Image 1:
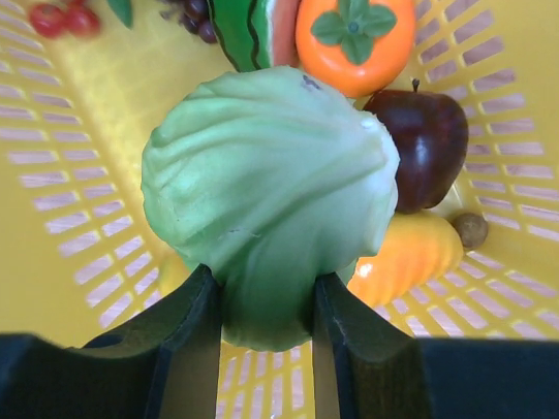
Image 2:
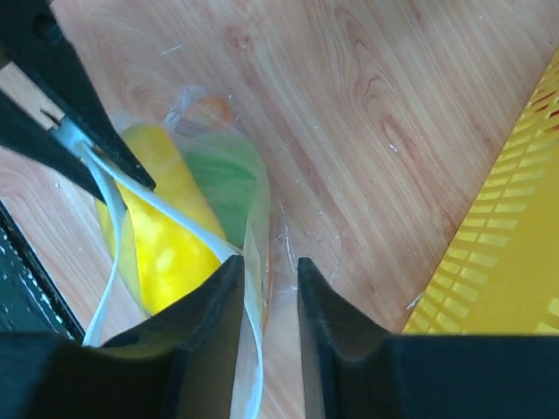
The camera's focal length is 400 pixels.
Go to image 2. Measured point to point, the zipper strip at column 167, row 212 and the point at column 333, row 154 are 10 inches apart.
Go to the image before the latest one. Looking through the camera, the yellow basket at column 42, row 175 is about 10 inches away.
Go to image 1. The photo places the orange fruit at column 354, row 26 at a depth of 10 inches.
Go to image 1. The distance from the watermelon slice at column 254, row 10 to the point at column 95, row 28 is 6 inches.
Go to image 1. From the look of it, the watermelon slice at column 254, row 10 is 10 inches from the camera.
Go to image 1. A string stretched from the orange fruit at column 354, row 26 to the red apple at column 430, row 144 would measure 4 inches.
